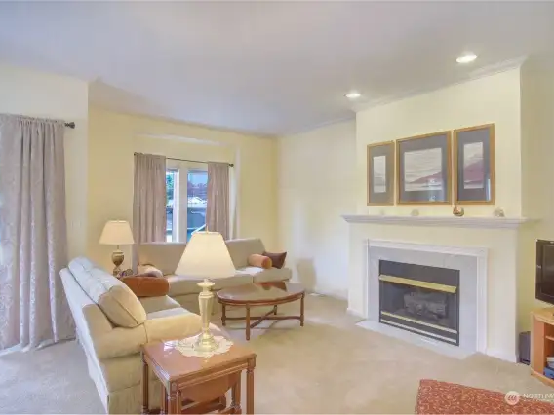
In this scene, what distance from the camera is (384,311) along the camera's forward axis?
4253 millimetres

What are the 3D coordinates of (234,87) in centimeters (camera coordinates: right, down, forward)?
(-46, -129, 375)

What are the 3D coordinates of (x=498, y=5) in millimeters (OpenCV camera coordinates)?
(1412, -1290, 2286)

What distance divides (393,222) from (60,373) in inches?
141

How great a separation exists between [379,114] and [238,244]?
278 centimetres

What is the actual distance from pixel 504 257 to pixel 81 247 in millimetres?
4143

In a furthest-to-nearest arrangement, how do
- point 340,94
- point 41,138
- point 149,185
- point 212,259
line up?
point 149,185 > point 340,94 > point 41,138 > point 212,259

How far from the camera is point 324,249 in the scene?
569 cm

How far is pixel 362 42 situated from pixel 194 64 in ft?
4.83

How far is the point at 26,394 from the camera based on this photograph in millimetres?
2464

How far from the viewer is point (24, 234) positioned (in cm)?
320

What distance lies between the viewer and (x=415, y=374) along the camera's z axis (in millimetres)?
2927

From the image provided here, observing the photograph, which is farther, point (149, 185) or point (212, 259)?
point (149, 185)

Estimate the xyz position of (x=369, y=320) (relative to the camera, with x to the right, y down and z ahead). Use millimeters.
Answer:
(1118, 1383, 4310)

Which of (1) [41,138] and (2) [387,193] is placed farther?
(2) [387,193]

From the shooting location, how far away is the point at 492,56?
3.05 meters

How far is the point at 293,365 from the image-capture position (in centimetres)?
304

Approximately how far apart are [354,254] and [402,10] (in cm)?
297

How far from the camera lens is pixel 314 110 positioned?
4711mm

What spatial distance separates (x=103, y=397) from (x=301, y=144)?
15.5ft

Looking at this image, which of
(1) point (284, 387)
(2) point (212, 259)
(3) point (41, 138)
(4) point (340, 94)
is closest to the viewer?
(2) point (212, 259)

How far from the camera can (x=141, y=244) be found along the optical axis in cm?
477
